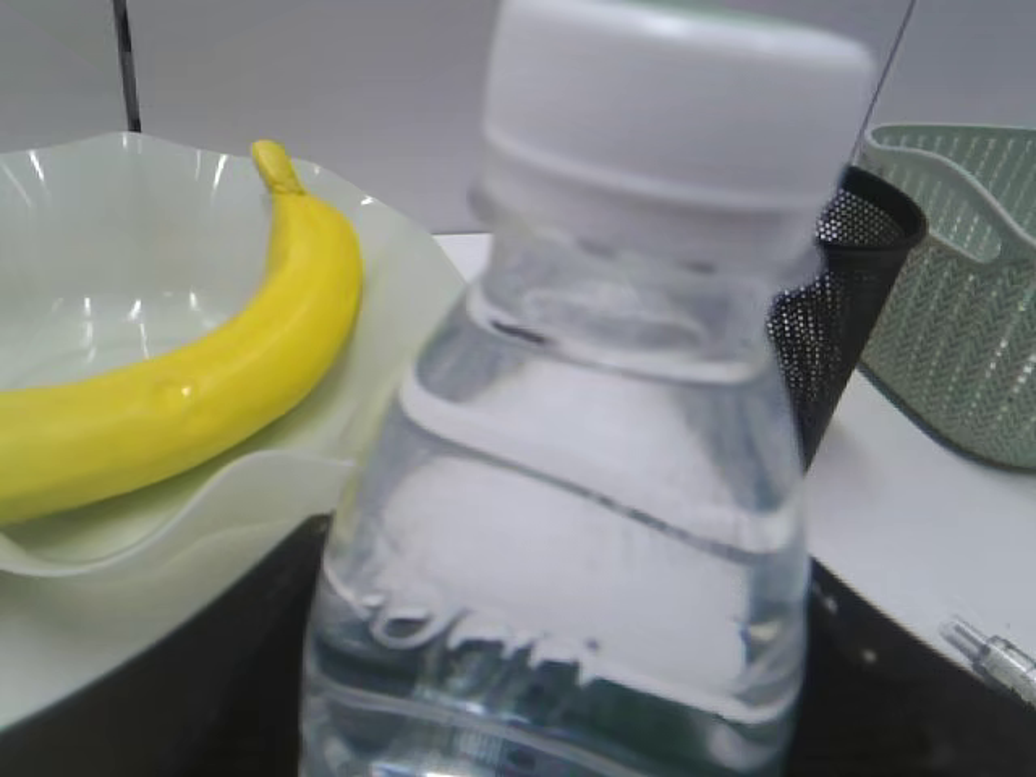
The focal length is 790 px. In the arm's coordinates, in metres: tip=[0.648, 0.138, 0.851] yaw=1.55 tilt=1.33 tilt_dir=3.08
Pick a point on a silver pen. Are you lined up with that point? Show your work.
Silver pen: pixel (997, 659)
Going straight down, the gripper lands: below the picture
Offset right in the picture ~ 0.150 m
Offset up in the picture ~ 0.058 m
Picture right, in the arm's axes = (cos(yaw), sin(yaw)) = (cos(1.55), sin(1.55)) = (0.021, 1.000)
Picture up, in the arm's axes = (-sin(yaw), cos(yaw)) = (-1.000, 0.021)
Move = offset right * picture right + offset up * picture up = 0.150 * (0.021, 1.000) + 0.058 * (-1.000, 0.021) = (-0.055, 0.151) m
Goal = tip + move = (0.648, 0.138) + (-0.055, 0.151) = (0.593, 0.289) m
Distance to move = sqrt((-0.055)**2 + 0.151**2) = 0.161 m
Lined up (within 0.02 m)? 0.161 >= 0.02, so no
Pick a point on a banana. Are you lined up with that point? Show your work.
Banana: pixel (106, 436)
Going straight down, the gripper lands: below the picture
Offset right in the picture ~ -0.104 m
Offset up in the picture ~ 0.083 m
Picture right, in the arm's axes = (cos(yaw), sin(yaw)) = (cos(1.55), sin(1.55)) = (0.021, 1.000)
Picture up, in the arm's axes = (-sin(yaw), cos(yaw)) = (-1.000, 0.021)
Move = offset right * picture right + offset up * picture up = -0.104 * (0.021, 1.000) + 0.083 * (-1.000, 0.021) = (-0.085, -0.102) m
Goal = tip + move = (0.648, 0.138) + (-0.085, -0.102) = (0.563, 0.036) m
Distance to move = sqrt((-0.085)**2 + (-0.102)**2) = 0.133 m
Lined up (within 0.02 m)? 0.133 >= 0.02, so no
